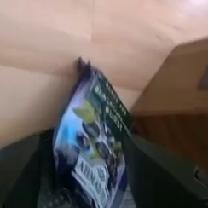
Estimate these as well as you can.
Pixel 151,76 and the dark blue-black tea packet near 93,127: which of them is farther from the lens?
pixel 151,76
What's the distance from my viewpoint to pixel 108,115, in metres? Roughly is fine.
0.14 m
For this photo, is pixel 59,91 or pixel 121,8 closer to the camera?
pixel 59,91
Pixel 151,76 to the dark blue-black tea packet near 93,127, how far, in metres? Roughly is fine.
0.07 m
